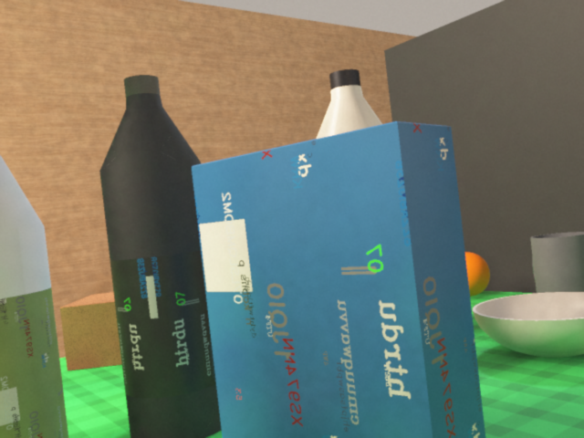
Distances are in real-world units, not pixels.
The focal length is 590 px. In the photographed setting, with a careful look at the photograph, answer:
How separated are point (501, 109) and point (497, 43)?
12.3 centimetres

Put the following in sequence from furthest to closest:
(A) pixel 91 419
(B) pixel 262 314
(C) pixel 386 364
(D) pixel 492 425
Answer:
(A) pixel 91 419
(D) pixel 492 425
(B) pixel 262 314
(C) pixel 386 364

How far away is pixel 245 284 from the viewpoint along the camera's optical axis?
38.8 cm

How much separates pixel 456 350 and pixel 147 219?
0.879ft

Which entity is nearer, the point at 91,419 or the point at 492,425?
the point at 492,425

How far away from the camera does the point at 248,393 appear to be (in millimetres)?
394

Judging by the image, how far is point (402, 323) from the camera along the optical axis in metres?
0.313

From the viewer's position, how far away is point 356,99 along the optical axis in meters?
0.574

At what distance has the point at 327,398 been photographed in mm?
350

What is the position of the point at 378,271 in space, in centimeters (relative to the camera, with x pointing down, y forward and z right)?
(2.8, 32.0, 4.7)

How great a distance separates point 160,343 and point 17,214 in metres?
0.196

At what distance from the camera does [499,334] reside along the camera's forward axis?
0.609 meters

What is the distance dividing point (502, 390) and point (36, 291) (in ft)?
1.316

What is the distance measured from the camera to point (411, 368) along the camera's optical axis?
31.1 cm

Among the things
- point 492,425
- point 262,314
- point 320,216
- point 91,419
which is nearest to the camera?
point 320,216

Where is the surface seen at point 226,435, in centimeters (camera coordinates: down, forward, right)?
(15.1, 41.2, -4.5)

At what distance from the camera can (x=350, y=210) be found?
32.9 centimetres

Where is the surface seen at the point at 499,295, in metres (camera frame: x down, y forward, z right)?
(0.130, 1.011, 0.355)

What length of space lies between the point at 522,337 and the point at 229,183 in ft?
1.190

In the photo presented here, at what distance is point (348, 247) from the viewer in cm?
33.2

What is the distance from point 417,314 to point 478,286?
740 millimetres
